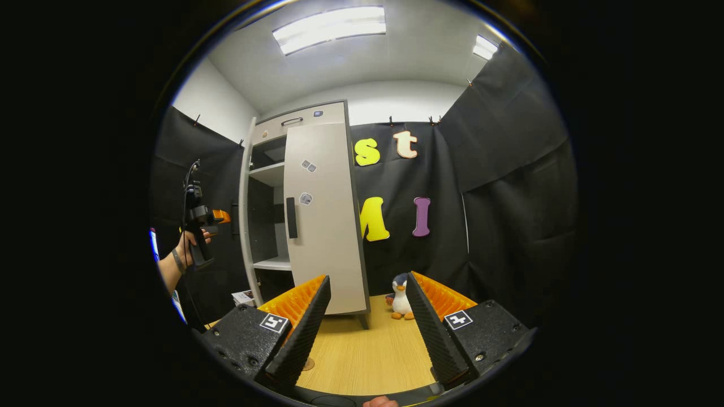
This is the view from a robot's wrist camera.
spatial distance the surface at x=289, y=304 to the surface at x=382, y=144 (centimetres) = 130.3
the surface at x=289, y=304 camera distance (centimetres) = 9.2
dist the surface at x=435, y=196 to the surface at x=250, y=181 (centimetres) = 115.4
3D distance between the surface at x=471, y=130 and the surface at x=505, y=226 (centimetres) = 75.5
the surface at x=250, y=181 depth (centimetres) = 61.9
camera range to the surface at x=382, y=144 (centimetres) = 118.1
